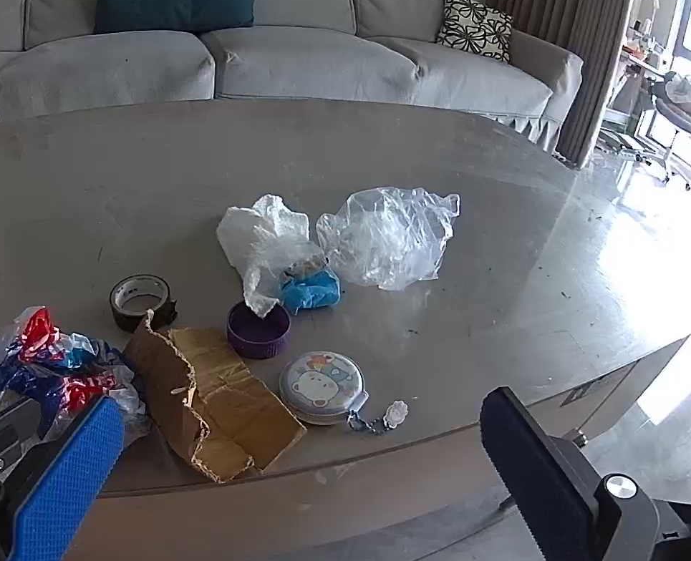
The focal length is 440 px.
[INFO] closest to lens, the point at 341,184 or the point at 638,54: the point at 341,184
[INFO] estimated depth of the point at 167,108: 656 mm
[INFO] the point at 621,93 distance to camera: 2907 mm
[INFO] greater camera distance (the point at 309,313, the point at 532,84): the point at 532,84
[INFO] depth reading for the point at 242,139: 586 mm
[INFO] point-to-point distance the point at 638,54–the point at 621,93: 633 mm
